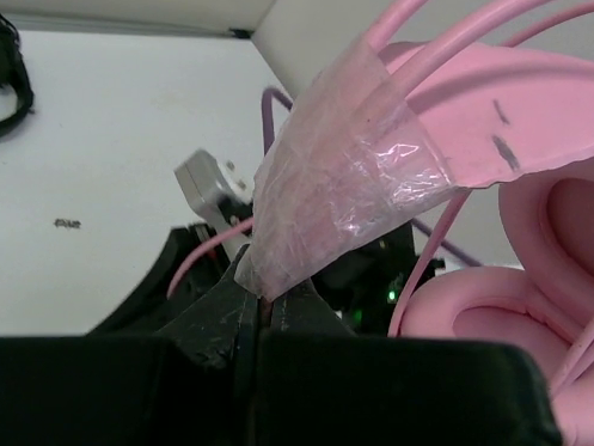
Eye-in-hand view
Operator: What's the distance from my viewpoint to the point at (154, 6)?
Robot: 811 millimeters
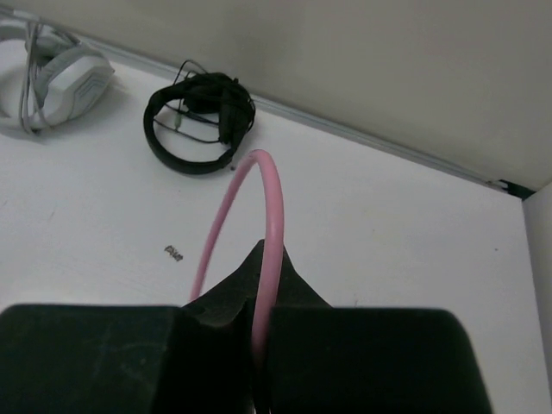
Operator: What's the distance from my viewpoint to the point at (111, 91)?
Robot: 585 millimeters
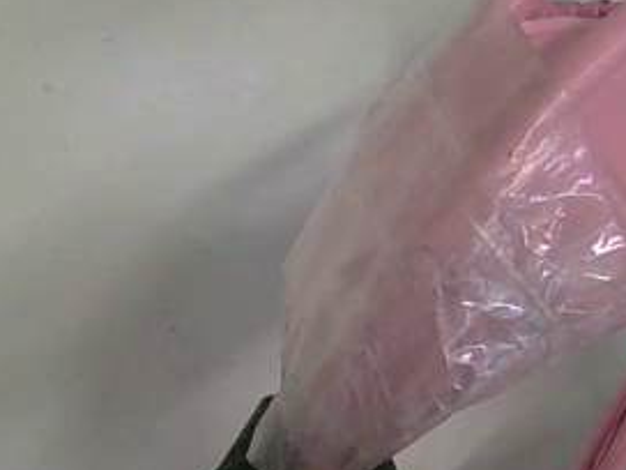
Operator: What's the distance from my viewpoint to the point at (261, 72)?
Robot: 299 millimeters
